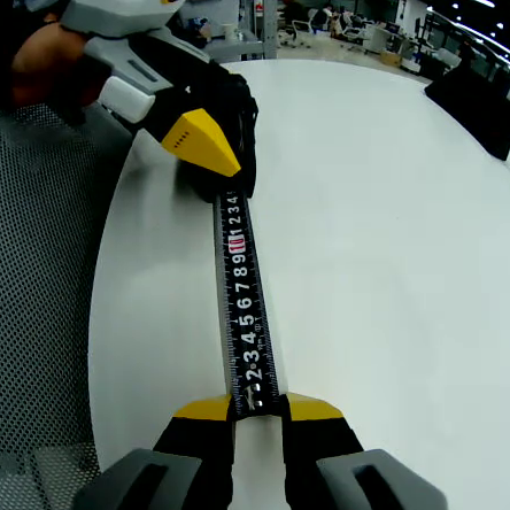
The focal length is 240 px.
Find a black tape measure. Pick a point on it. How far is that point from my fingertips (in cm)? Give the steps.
Where the fingertips would meet: pixel (259, 392), depth ≈ 12.5 cm
Black tape measure: pixel (254, 383), depth ≈ 11.8 cm
Ahead = object depth - fingertip depth = 11.8 - 12.5 = -0.7 cm
Right of the fingertips ≈ -0.3 cm
Down from the fingertips ≈ -0.9 cm
Straight-line distance = sqrt(ahead^2 + right^2 + down^2) = sqrt((-0.7)^2 + (-0.3)^2 + (-0.9)^2) = 1.2 cm
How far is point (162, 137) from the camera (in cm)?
12.2
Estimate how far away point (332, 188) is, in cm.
18.6
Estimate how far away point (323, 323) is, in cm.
14.3
